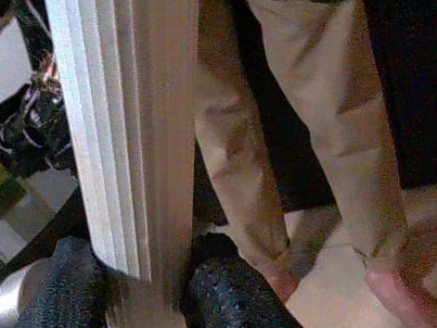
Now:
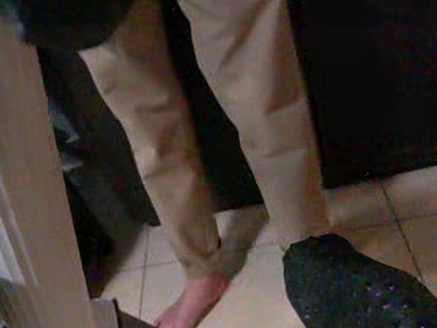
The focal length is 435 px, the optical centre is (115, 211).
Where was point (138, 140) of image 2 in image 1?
[207, 141]
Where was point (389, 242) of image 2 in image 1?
out of view
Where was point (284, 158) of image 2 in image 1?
[358, 157]
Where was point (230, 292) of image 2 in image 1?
[300, 291]
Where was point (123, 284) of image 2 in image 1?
hidden
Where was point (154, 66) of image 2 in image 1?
[225, 70]
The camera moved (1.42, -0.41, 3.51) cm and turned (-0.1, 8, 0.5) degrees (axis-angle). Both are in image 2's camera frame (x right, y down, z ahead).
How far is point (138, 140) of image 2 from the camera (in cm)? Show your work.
Match in image 1: (207, 141)
Lens distortion: small
With the camera's turn undone = (207, 141) rotated by (0.1, -8, -0.5) degrees = (144, 141)
Disparity in x = 144 − 138 = 6 px, too small to triangulate
Depth by eye ≈ 73.7 cm
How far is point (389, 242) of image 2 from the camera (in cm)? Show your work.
Match in image 1: out of view, so can't triangulate
Depth by eye ≈ 81.1 cm
